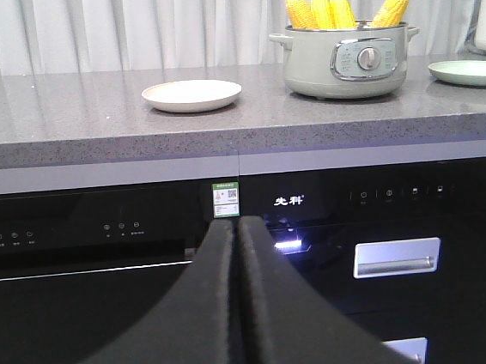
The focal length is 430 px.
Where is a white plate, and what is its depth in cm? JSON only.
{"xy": [184, 101], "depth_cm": 74.0}
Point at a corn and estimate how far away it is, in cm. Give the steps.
Position in the image: (390, 14)
Endpoints: (386, 0), (404, 11)
Apparent span = √((404 - 386)² + (11 - 0)²) = 21 px
Real span ≈ 4.1 cm
Distance from the camera = focal length · real span / apparent span = 430 · 4.1 / 21 = 84.0 cm
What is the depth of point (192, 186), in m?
0.702
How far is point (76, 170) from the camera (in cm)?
67.8
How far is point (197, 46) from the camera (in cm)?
128.3
